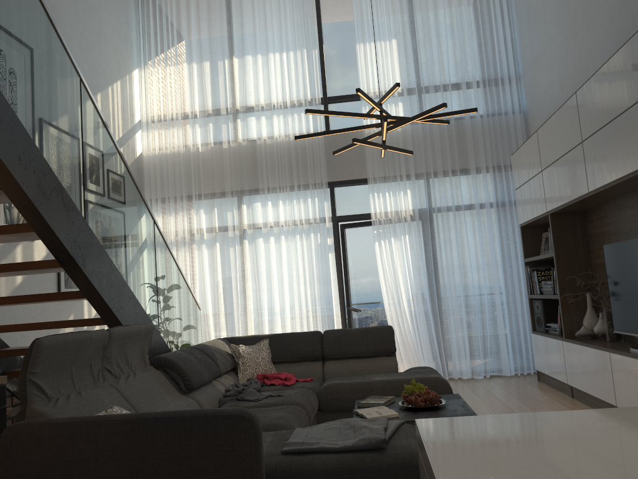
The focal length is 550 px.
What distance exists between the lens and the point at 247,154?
6943mm

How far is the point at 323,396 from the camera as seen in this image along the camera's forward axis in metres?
4.13

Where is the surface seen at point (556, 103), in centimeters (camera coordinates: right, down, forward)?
(241, -138, 560)

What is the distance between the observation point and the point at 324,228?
22.3 feet

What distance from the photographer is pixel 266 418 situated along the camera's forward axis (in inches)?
122

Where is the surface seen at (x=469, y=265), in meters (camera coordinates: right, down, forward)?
(1.75, 0.30, 6.43)

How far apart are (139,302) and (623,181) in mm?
3386

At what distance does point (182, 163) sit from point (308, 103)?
1753mm

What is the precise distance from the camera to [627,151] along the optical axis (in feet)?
11.5

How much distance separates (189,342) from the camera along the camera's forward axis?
4.84 meters

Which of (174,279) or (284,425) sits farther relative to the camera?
(174,279)

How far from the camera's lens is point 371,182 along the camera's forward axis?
6.63 metres

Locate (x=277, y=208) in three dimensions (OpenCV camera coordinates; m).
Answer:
(-0.50, -0.38, 6.73)

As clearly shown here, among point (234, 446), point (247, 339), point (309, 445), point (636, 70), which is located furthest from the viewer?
point (247, 339)

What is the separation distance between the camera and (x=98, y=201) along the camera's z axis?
3399 millimetres

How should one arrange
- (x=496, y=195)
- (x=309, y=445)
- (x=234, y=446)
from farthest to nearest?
1. (x=496, y=195)
2. (x=309, y=445)
3. (x=234, y=446)

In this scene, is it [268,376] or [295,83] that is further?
[295,83]

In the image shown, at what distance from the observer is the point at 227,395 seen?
12.7 ft

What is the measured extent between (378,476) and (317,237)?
462 centimetres

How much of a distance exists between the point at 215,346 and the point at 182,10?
476cm

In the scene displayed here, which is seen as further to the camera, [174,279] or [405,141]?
[405,141]

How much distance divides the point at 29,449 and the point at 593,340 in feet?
13.9

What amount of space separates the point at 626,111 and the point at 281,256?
411 centimetres
